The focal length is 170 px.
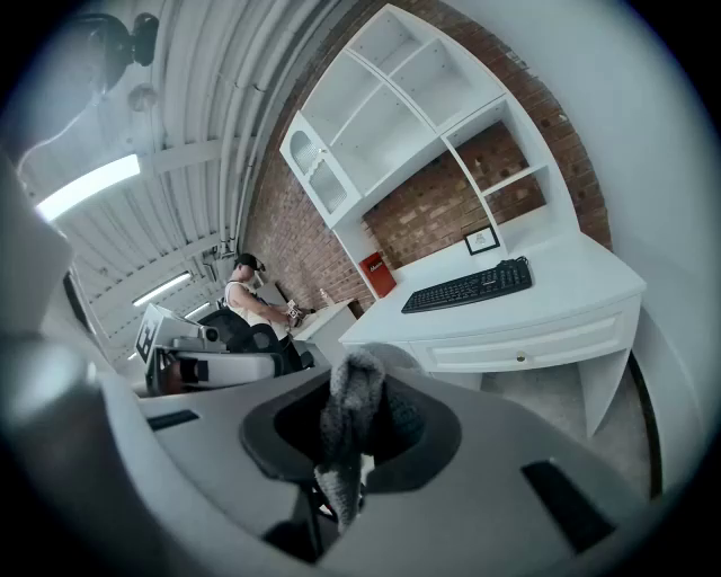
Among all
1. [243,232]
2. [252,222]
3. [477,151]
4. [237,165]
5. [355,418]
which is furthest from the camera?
[243,232]

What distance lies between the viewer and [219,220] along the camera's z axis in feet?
7.84

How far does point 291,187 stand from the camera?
58.36 inches

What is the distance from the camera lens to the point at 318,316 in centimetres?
179.1

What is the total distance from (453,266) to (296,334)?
1.40 m

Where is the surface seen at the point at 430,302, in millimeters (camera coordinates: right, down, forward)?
(258, 65, 567)

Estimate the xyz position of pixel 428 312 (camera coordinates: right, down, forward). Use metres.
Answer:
(0.244, 0.099, 0.554)

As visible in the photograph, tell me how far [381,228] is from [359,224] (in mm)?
148

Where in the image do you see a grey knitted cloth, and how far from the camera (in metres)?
(346,424), 0.079 metres

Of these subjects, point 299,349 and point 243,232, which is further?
point 243,232

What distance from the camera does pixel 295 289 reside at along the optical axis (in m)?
2.41

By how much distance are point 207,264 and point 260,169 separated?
2.87m

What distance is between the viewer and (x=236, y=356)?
129 mm

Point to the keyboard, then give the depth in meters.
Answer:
[468, 286], 0.496 meters

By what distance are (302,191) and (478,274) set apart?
1.52 m

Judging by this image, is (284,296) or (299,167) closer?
(299,167)

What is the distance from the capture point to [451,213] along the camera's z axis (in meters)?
0.82

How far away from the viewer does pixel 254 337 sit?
703 millimetres

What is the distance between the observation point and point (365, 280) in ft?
3.36
